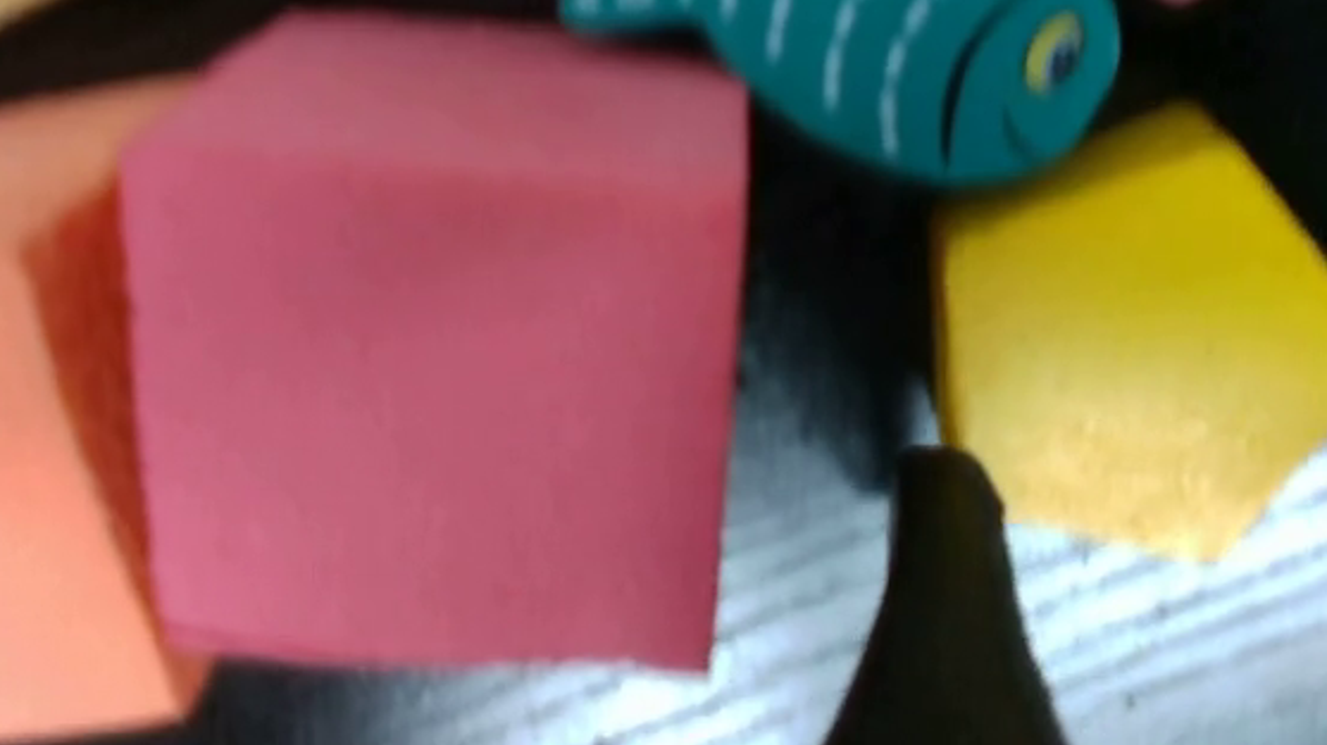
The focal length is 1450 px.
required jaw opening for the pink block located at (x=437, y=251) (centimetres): 3.8
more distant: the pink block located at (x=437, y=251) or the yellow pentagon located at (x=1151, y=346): yellow pentagon
